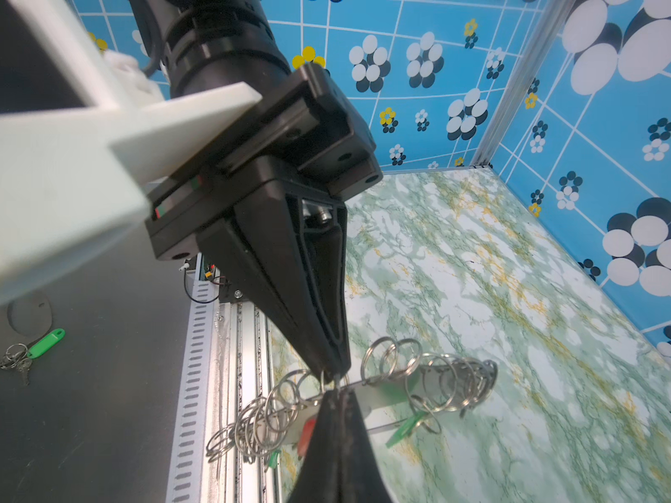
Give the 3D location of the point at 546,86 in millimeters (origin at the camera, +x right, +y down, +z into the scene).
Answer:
(549, -406, 725)

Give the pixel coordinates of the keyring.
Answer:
(383,399)

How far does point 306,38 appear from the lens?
1.977 ft

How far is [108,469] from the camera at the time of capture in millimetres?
362

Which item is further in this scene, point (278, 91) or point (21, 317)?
point (21, 317)

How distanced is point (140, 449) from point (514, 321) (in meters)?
0.635

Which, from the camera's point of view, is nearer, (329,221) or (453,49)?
(329,221)

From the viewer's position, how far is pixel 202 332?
1.578ft

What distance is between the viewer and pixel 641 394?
48.1 cm

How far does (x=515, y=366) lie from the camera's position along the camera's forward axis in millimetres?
493

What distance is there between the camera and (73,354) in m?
0.441

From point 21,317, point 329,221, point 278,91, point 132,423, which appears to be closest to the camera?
point 278,91

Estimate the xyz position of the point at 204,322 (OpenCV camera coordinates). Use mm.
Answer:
(-226, 115, 493)

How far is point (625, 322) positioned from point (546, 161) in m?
0.401

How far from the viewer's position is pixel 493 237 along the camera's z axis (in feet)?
2.258

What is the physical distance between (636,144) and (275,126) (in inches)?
31.31

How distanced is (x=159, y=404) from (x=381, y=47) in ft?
2.566

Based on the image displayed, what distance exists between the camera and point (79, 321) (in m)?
0.473
